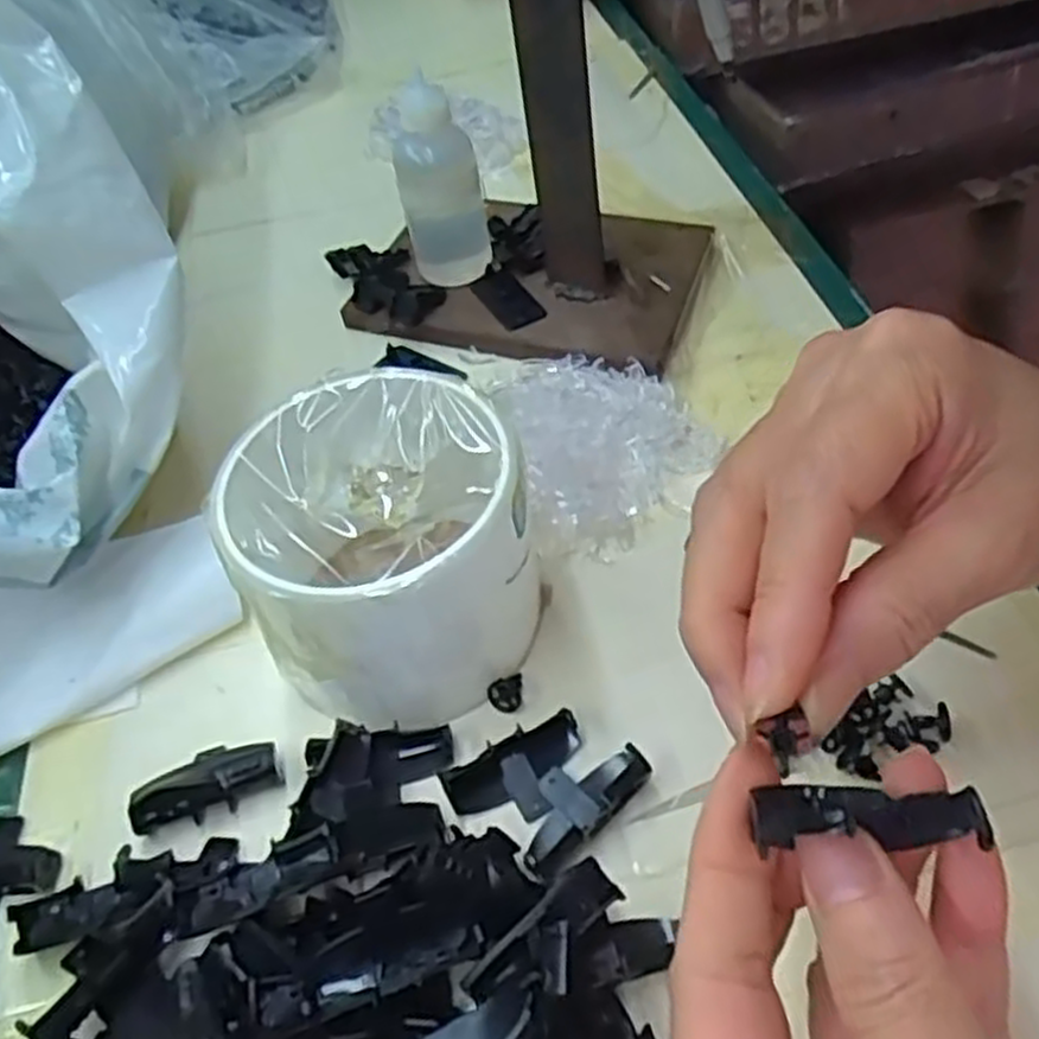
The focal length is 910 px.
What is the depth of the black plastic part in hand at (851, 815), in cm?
16.8
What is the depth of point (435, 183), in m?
0.376
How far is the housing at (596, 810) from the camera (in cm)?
25.2
